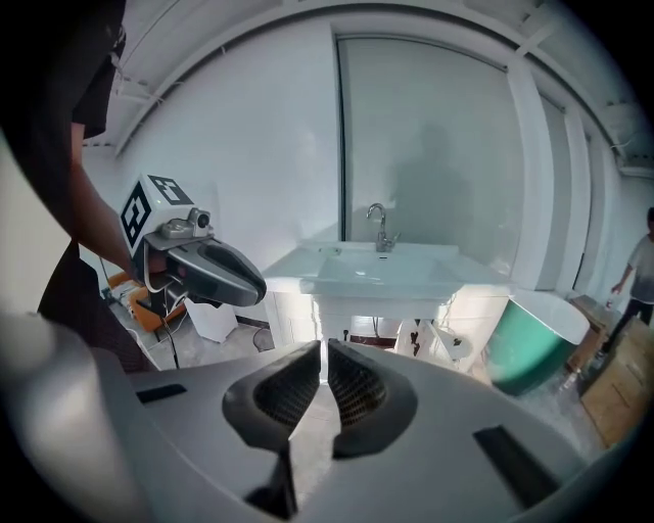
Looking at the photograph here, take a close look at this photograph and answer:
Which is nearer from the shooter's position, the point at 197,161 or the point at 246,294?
the point at 246,294

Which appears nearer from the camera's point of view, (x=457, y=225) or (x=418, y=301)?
(x=418, y=301)

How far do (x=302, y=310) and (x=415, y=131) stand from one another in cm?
114.8

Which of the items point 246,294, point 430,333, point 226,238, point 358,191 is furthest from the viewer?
point 226,238

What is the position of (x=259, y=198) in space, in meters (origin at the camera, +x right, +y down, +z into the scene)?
(-0.428, -0.394, 0.874)

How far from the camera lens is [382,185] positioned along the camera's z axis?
835 mm

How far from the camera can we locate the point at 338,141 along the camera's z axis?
0.710 meters

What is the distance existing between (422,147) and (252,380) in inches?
45.56

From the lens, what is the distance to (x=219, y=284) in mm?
133

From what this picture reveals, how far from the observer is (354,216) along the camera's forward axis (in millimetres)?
921

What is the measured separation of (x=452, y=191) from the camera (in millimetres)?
760

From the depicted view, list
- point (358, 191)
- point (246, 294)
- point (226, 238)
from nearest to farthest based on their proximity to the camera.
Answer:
point (246, 294) < point (358, 191) < point (226, 238)

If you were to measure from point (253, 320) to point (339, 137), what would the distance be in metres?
1.528

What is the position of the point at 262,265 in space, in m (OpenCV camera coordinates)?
(-0.457, 0.022, 1.025)

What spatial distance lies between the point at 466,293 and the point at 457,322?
0.399 ft

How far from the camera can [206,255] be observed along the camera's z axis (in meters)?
0.150

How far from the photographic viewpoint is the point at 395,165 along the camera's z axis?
30.85 inches

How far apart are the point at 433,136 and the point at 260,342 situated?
1.919 metres

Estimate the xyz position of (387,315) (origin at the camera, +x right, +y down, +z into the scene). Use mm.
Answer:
(198, 177, 477)

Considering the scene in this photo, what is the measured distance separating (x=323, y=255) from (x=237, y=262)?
23.49 inches

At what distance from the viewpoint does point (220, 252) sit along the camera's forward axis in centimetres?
17.0

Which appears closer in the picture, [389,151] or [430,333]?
[430,333]

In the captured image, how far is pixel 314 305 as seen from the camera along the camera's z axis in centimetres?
51.6
